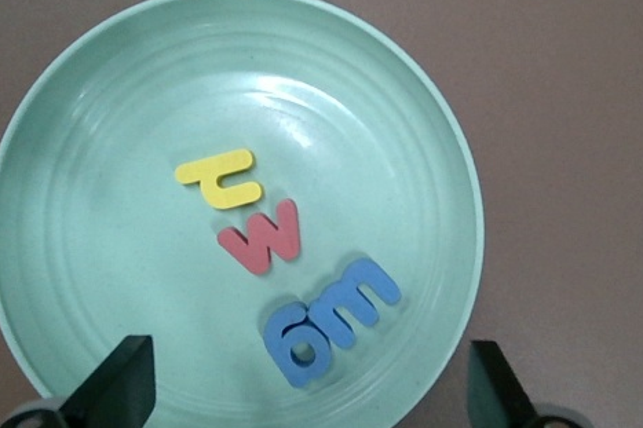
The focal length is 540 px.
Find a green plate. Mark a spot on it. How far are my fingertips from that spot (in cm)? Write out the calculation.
Where the fingertips would meet: at (312, 365), depth: about 16.4 cm
Green plate: at (108, 172), depth: about 23.1 cm
Ahead = object depth - fingertip depth = 23.1 - 16.4 = 6.7 cm
Right of the fingertips: about -9.3 cm
Down from the fingertips: about -5.9 cm
Total distance = sqrt(ahead^2 + right^2 + down^2) = sqrt(6.7^2 + (-9.3)^2 + (-5.9)^2) = 12.9 cm
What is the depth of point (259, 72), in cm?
23.3
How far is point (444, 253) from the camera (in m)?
0.23
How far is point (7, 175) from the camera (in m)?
0.21
